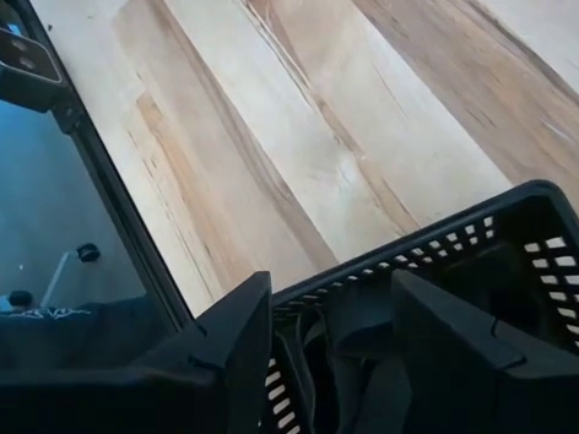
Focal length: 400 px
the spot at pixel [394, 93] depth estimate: 20.2 centimetres
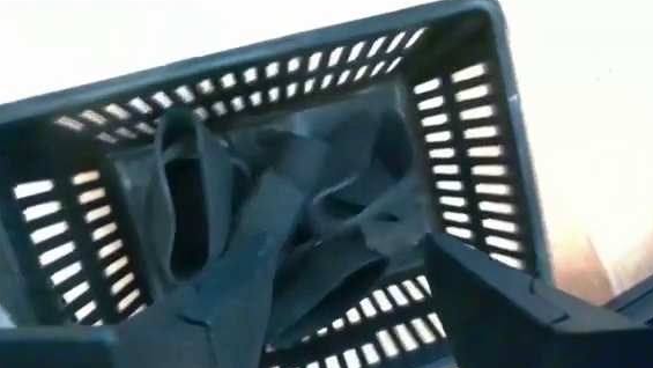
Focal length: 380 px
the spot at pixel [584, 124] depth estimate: 18.7 centimetres
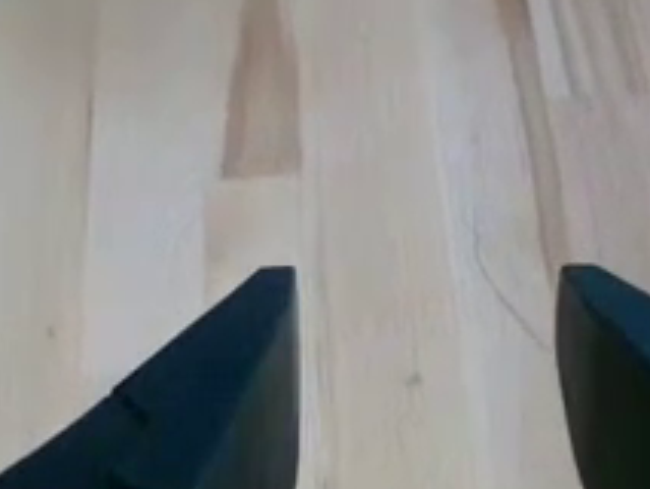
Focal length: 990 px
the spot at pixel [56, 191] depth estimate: 38.1 centimetres
